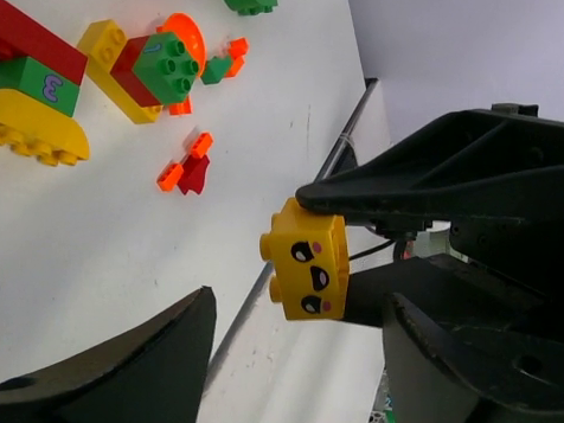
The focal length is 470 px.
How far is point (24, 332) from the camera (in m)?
0.271
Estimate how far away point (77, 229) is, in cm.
30.0
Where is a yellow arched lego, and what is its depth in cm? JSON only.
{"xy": [307, 245], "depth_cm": 13.9}
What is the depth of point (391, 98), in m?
0.839
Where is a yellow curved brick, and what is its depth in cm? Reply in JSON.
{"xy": [104, 39], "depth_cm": 28.9}
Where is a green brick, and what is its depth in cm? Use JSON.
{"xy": [25, 75], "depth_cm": 23.3}
